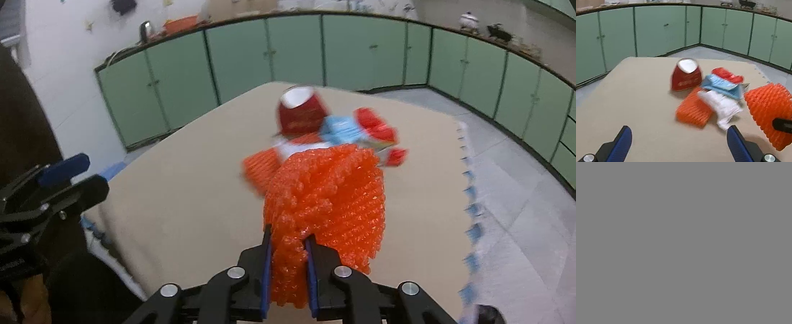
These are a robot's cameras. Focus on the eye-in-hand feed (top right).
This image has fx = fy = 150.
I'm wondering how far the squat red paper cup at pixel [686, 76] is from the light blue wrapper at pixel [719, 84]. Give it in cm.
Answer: 8.6
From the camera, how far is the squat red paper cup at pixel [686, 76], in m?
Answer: 0.382
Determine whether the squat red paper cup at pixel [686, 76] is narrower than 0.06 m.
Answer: No.
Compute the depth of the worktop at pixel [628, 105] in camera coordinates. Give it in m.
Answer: 0.354
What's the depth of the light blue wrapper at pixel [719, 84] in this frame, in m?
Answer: 0.375
